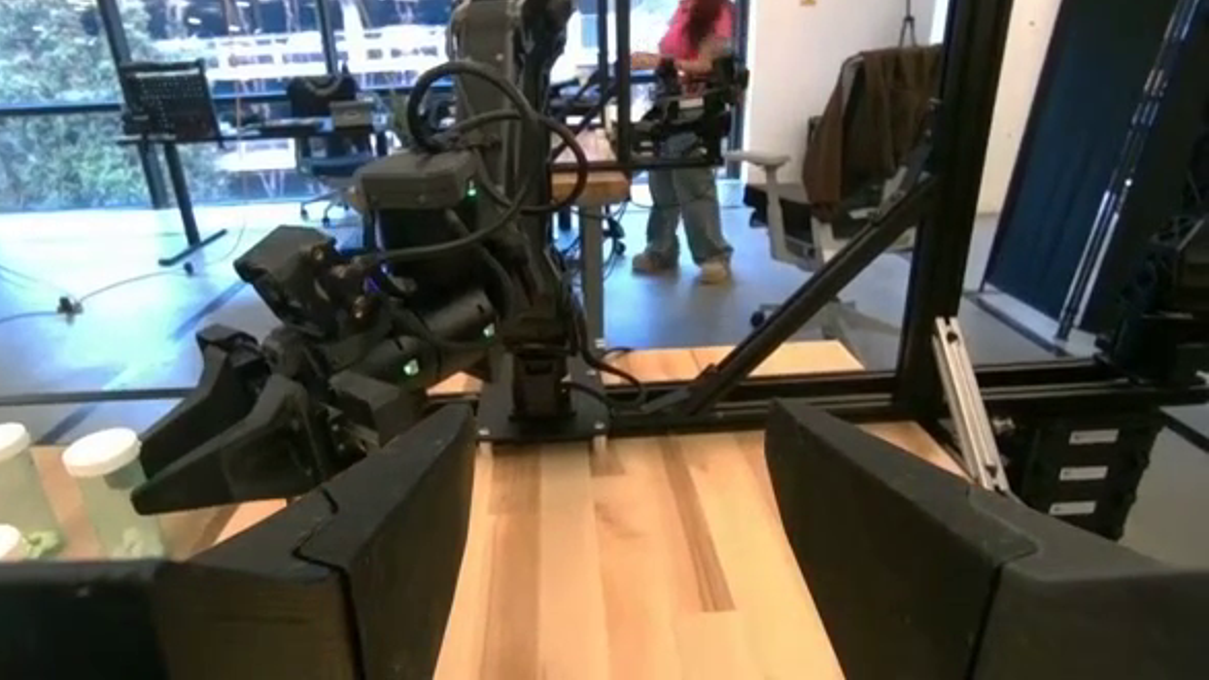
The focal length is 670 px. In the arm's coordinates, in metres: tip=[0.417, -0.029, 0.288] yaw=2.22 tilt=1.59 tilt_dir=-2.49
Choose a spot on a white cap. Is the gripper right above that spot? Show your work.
White cap: pixel (104, 452)
Going straight down, the gripper lands: below the image
Offset right in the image ≈ -0.222 m
Offset up in the image ≈ 0.166 m
Image right, in the arm's axes = (cos(yaw), sin(yaw)) = (cos(2.22), sin(2.22)) = (-0.605, 0.797)
Image up, in the arm's axes = (-sin(yaw), cos(yaw)) = (-0.797, -0.605)
Move = offset right · image right + offset up · image up = -0.222 · (-0.605, 0.797) + 0.166 · (-0.797, -0.605) = (0.002, -0.277) m
Target = tip + move = (0.417, -0.029) + (0.002, -0.277) = (0.419, -0.306) m
Distance to move = √(0.002² + (-0.277)²) = 0.277 m
Lined up (within 0.02 m)? 0.277 ≥ 0.02, so no
